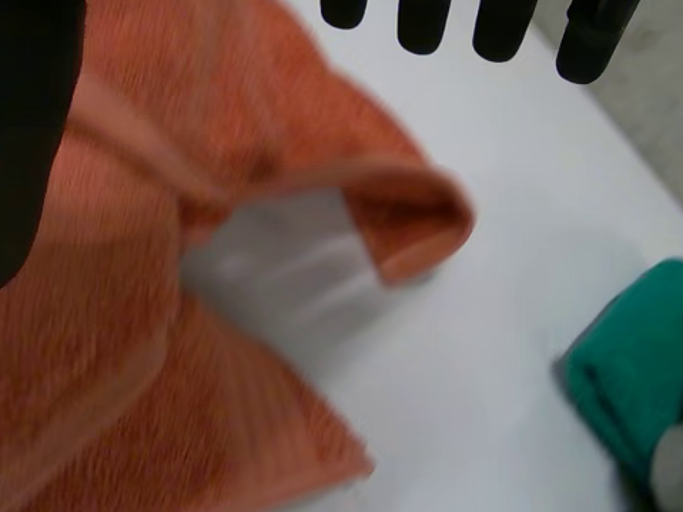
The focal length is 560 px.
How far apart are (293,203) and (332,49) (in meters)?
0.17

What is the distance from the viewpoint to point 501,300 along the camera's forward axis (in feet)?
1.21

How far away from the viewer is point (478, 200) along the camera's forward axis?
0.42 m

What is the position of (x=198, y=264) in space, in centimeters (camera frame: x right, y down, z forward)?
(-7.0, 0.4, 27.5)

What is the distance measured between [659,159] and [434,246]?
1.411 ft

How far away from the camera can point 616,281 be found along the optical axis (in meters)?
0.47

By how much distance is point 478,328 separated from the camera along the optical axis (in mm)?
344

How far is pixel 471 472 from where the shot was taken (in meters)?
0.28

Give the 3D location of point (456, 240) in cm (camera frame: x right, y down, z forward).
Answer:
(6.5, -0.9, 31.9)

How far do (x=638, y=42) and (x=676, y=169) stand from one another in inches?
5.53

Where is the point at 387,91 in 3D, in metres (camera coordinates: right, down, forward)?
(0.035, -0.127, 0.434)

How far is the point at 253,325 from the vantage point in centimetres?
27.4

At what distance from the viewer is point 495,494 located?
0.932 feet

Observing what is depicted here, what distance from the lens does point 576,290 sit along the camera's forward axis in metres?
0.42

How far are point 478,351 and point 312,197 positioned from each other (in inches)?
5.22

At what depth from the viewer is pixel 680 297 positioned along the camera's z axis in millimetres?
430
